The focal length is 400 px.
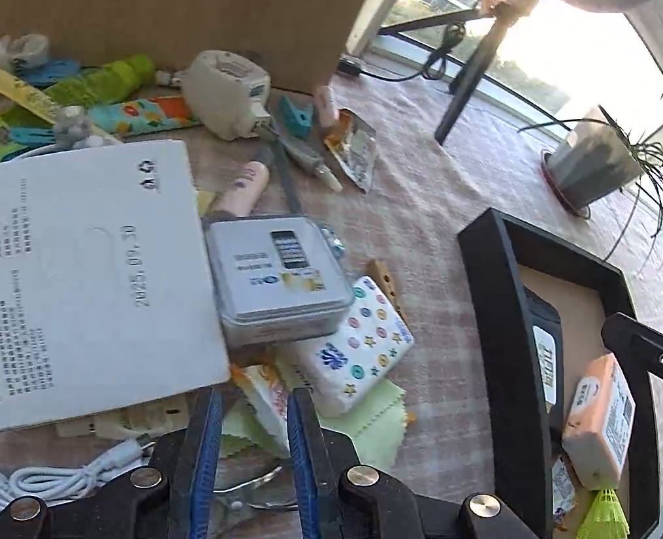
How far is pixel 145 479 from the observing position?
68mm

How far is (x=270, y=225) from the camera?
22.0cm

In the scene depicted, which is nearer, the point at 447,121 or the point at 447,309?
the point at 447,309

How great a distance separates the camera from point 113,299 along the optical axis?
0.151 m

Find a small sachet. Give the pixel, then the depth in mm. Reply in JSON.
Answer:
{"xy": [564, 482], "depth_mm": 292}

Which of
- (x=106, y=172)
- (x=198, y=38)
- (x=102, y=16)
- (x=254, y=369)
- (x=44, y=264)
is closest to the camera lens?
(x=44, y=264)

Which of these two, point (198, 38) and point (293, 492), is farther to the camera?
point (198, 38)

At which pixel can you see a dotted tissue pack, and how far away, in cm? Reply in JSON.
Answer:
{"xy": [360, 348], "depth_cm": 22.0}

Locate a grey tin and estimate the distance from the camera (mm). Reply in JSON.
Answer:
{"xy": [281, 275], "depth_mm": 198}

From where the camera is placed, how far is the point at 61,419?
0.425 ft

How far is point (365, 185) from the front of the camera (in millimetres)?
329

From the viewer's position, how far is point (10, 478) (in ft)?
0.384

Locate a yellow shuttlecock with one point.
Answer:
[601, 517]

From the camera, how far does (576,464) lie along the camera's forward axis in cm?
30.1

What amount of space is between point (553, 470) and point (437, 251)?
0.231 m

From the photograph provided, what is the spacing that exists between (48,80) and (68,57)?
0.035 metres

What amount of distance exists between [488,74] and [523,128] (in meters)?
0.110

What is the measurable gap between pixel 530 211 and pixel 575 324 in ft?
0.499

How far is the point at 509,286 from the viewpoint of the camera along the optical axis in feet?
0.980

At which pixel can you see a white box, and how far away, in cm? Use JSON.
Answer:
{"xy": [85, 275], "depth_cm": 14.6}

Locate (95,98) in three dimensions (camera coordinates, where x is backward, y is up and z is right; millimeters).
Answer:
(-232, 128, -162)

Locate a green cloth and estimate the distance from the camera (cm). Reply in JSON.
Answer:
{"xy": [375, 426], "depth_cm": 22.1}

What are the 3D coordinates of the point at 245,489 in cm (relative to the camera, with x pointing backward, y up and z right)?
(-17.1, -10.8, -3.9)
